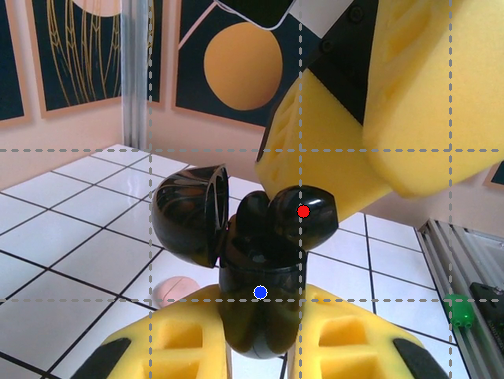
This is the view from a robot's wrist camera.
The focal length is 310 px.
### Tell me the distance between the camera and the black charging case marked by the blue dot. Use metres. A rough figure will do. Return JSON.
{"result_m": 0.07}

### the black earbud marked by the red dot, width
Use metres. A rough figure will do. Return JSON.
{"result_m": 0.02}

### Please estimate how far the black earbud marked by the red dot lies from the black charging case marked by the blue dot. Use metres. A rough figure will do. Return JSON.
{"result_m": 0.02}

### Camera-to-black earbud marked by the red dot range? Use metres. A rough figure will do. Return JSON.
{"result_m": 0.07}

